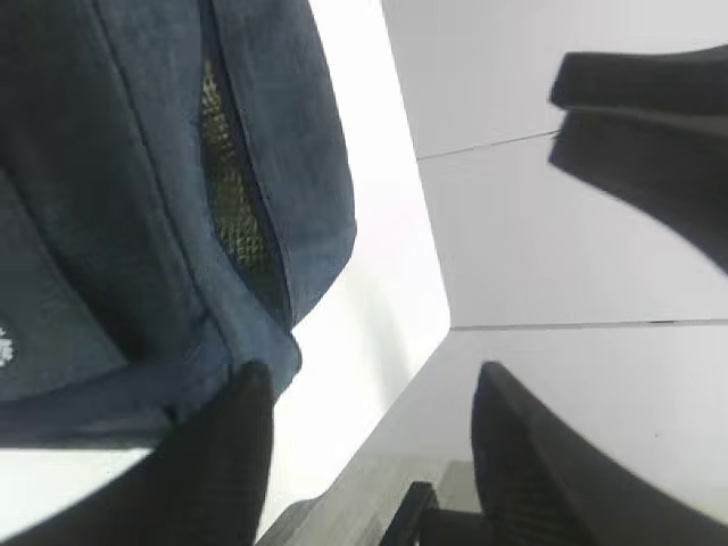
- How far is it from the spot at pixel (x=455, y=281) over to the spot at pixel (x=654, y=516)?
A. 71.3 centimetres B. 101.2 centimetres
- B.
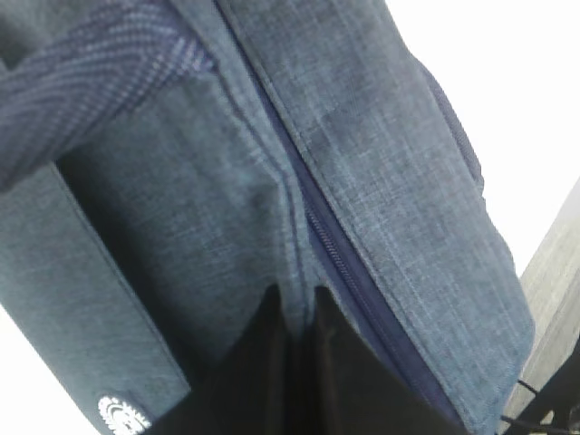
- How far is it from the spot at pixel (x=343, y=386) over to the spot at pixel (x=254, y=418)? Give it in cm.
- 1.7 centimetres
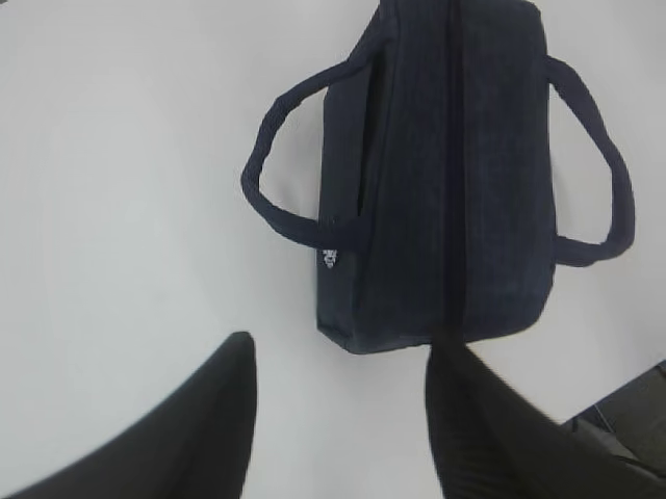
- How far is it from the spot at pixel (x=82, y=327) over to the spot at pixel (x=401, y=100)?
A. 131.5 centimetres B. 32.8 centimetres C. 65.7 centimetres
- B.
